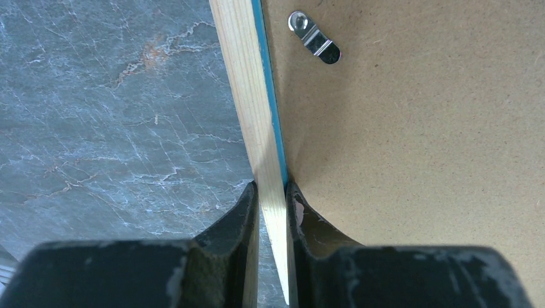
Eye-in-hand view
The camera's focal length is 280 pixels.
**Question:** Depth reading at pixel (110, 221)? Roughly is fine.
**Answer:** It's roughly 24 cm from the lens.

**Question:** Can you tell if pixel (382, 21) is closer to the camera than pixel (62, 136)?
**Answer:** yep

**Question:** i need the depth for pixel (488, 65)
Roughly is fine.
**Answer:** About 10 cm.

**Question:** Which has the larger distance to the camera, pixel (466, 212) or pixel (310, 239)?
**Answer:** Pixel (466, 212) is deeper.

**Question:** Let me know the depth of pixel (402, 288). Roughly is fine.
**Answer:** The depth is 3 cm.

